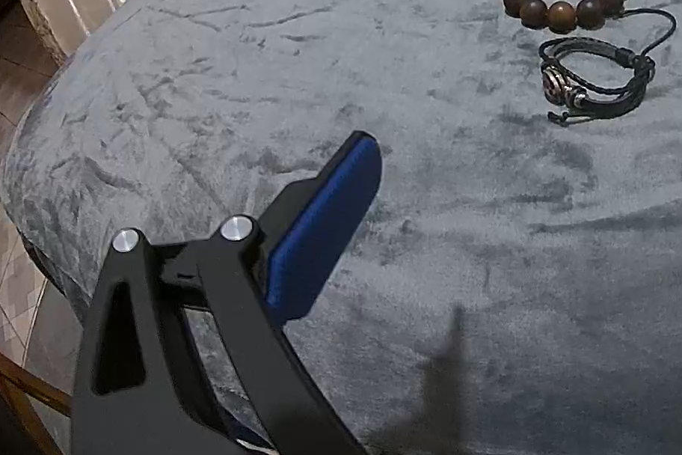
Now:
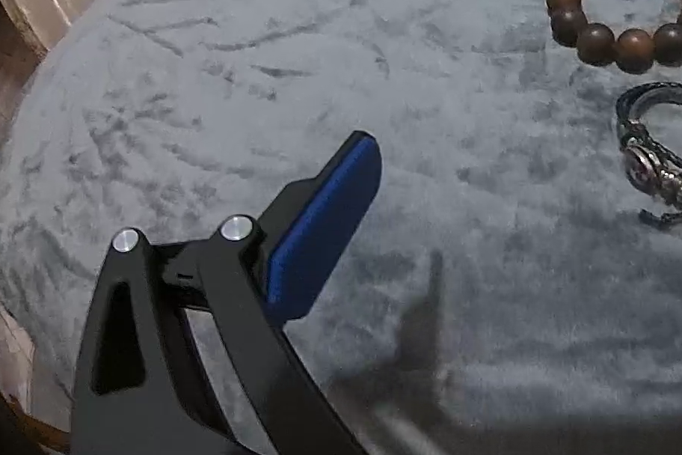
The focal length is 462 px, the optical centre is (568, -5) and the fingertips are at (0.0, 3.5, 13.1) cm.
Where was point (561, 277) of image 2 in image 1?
[489, 155]
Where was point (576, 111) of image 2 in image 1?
[515, 56]
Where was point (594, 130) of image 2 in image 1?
[526, 67]
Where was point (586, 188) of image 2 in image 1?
[514, 100]
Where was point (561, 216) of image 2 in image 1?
[494, 117]
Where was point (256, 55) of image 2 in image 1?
[283, 28]
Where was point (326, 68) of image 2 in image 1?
[337, 34]
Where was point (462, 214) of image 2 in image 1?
[427, 116]
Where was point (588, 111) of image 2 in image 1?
[524, 56]
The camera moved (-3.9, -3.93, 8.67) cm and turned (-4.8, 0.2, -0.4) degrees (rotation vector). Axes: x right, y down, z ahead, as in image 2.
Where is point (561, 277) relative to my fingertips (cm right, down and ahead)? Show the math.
Same point in image 1: (489, 155)
Lens distortion: too large to triangulate
Depth by eye ≈ 14.5 cm
Right of the camera ≈ -0.2 cm
Down from the camera ≈ 10.2 cm
From the fingertips = (right, down, depth) - fingertips = (-0.2, 10.2, 14.5) - (0.0, 3.5, 13.1) = (-0.2, 6.7, 1.4) cm
Would the fingertips close on that exact spot? no
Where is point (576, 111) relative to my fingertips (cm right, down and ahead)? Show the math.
Same point in image 1: (515, 56)
Lens distortion: small
Without the rotation = (515, 56) rotated by (4.8, -0.2, 0.4) degrees = (513, 17)
Shift in y = 17 - 111 = -94 px
Pixels from centre = 17 - (-5) = 22 px
Depth = (focal length × move down - pixels from centre × move ahead) / shift = (462 × (-3.93) - 22 × 8.67) / (-94) = (-1815.66 - 190.74) / (-94) = -2006.4 / (-94) = 21.3 cm
Right of the camera = (x - centre x) × depth / focal length = (576 - 568) × 21.3 / 462 = 0.4 cm
Down from the camera = (y - centre y) × depth / focal length = (111 - (-5)) × 21.3 / 462 = 5.3 cm
From the fingertips = (right, down, depth) - fingertips = (0.4, 5.3, 21.3) - (0.0, 3.5, 13.1) = (0.4, 1.8, 8.2) cm
Would the fingertips close on that exact spot? no
